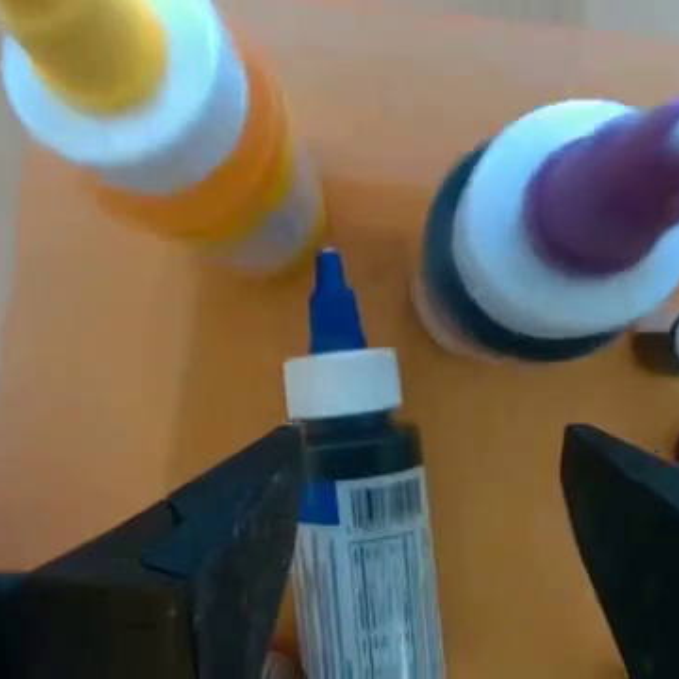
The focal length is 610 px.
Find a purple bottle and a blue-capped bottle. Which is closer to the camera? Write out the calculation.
Purple bottle: pixel (564, 232), depth ≈ 6.8 cm
Blue-capped bottle: pixel (366, 610), depth ≈ 13.2 cm
Depths: 6.8 < 13.2
Answer: purple bottle
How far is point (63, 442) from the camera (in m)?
0.17
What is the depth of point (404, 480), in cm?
13.5
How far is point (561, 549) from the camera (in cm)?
16.3
